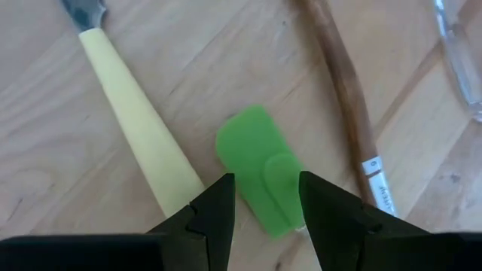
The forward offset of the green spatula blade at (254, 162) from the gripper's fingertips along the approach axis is 0.009 metres.
